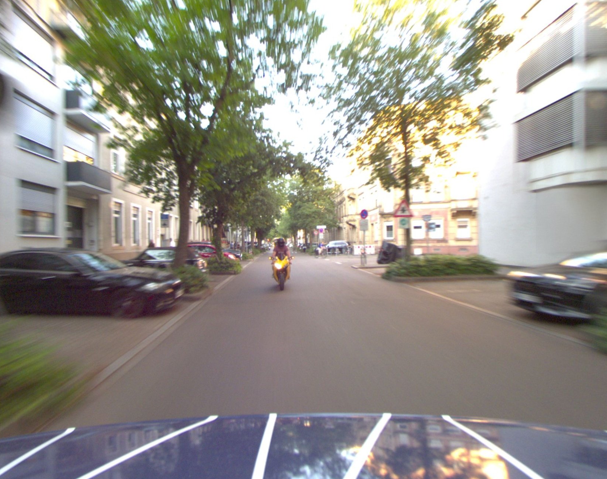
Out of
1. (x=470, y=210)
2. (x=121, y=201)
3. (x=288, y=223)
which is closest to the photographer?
(x=121, y=201)

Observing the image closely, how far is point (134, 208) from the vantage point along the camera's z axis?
66.2 feet

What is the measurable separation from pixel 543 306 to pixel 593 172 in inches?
327

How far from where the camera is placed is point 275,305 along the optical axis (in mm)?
8770

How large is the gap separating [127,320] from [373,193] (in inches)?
1407

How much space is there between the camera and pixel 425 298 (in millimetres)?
10098

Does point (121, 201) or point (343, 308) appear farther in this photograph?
point (121, 201)

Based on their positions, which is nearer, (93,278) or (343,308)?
(93,278)

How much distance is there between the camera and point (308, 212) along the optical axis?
144 feet

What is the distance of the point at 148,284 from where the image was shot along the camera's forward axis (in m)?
6.77

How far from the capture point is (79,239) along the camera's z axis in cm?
1521

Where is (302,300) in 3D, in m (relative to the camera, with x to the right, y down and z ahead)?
(-0.05, 1.71, 9.43)

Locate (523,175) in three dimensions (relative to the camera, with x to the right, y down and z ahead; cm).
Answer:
(977, -285, 1615)

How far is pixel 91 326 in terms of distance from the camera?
6367 mm

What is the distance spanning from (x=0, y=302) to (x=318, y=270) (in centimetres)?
1453

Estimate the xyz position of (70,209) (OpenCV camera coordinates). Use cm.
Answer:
(-1065, -139, 1448)

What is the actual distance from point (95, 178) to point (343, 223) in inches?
1749

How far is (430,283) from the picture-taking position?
13032 millimetres

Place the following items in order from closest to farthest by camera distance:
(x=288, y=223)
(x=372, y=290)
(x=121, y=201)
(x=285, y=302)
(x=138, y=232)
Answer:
(x=285, y=302) < (x=372, y=290) < (x=121, y=201) < (x=138, y=232) < (x=288, y=223)

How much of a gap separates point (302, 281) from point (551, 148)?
33.5 ft

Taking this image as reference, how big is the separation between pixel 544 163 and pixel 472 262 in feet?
14.3

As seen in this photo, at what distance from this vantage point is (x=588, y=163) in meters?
12.0

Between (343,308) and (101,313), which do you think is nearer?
(101,313)
